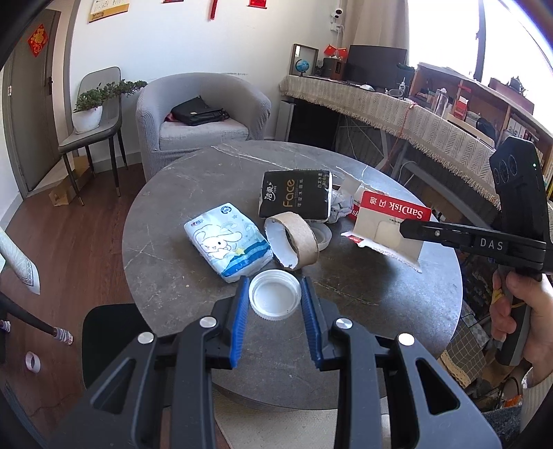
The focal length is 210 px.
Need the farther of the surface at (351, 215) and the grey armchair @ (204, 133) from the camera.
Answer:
The grey armchair @ (204, 133)
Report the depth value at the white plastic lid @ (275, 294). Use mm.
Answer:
120 mm
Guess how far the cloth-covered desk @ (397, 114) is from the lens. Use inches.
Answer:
28.9 in
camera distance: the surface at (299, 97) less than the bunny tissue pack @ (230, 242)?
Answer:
No
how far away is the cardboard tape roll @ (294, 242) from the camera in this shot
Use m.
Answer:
0.168 m
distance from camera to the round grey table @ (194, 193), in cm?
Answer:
26.1 cm
